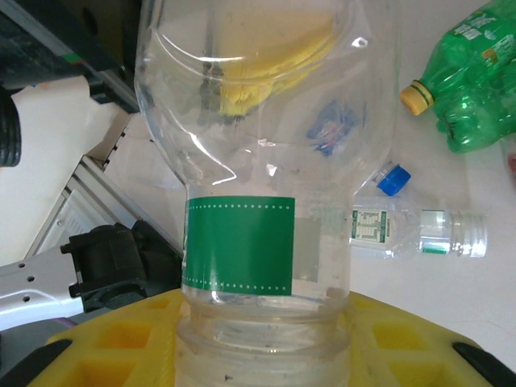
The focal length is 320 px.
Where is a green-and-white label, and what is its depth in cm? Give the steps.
Pixel: (372, 223)
Opposite edges: (371, 210), (371, 241)
Apparent size = 241 - 210 = 31 px
Physical size ≈ 2.9 cm
Depth = focal length · physical size / apparent size = 320 · 2.9 / 31 = 29.9 cm
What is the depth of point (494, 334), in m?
0.277
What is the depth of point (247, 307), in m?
0.066
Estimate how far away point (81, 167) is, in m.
0.602
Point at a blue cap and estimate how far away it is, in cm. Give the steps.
Pixel: (395, 181)
Opposite edges: (383, 192), (406, 170)
Apparent size = √((406 - 383)² + (192 - 170)²) = 32 px
Physical size ≈ 3.0 cm
Depth = focal length · physical size / apparent size = 320 · 3.0 / 32 = 30.0 cm
